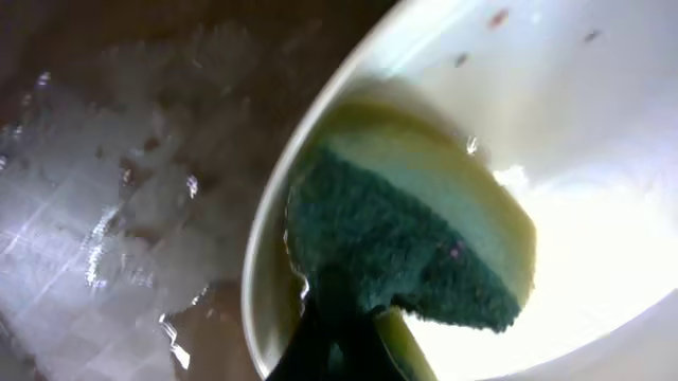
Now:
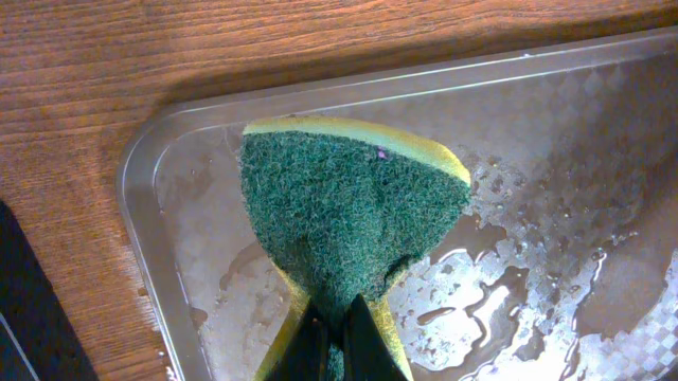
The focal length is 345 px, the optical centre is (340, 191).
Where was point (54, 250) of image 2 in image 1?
out of view
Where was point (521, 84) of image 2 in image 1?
out of view
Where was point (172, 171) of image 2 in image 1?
out of view
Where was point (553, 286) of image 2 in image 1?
out of view
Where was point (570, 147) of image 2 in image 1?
out of view
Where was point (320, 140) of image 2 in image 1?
moved
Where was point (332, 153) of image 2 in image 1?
moved
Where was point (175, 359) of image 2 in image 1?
out of view
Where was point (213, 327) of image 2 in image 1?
out of view
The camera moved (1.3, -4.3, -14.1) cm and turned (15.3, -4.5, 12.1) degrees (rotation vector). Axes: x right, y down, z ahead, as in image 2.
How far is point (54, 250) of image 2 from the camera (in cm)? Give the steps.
Match in image 1: out of view, so can't triangulate
Depth by eye ≈ 19.8 cm
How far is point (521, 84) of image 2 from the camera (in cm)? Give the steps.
Match in image 1: out of view, so can't triangulate
Depth by eye ≈ 21.6 cm
